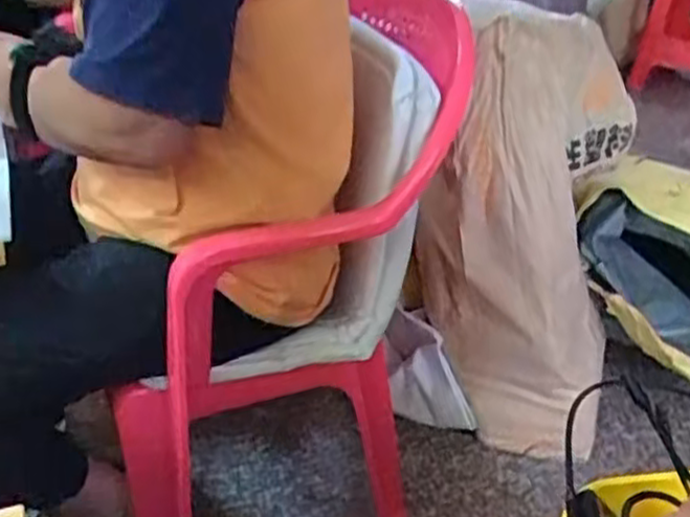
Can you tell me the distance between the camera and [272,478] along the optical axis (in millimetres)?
1138

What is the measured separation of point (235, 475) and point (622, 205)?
26.22 inches

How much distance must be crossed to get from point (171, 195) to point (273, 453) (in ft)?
1.863

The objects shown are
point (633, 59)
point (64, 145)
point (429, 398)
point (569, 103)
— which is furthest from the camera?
point (633, 59)

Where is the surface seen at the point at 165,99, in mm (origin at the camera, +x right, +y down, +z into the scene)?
(-162, -144, 741)

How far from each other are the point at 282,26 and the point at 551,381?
695 millimetres

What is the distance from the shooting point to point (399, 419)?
3.855 feet

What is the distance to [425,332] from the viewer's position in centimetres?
120.2

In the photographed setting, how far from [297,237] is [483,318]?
473mm

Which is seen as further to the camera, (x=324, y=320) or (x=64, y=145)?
(x=324, y=320)

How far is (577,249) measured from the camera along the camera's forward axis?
1.093 meters

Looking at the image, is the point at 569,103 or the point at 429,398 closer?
the point at 569,103

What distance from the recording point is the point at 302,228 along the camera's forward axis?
29.05 inches

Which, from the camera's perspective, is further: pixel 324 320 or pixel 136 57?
pixel 324 320

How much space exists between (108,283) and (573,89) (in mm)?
647

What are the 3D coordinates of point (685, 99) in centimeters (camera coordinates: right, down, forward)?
(104.9, -48.9, 246.6)

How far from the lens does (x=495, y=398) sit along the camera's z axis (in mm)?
1168

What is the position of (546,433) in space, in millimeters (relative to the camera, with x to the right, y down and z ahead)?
(295, 257, 1178)

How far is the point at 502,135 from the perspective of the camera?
3.225ft

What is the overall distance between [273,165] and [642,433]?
0.783 m

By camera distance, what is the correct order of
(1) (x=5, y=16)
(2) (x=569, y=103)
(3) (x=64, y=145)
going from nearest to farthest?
(3) (x=64, y=145) → (2) (x=569, y=103) → (1) (x=5, y=16)

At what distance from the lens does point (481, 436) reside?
47.13 inches

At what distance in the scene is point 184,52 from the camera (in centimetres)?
62.0
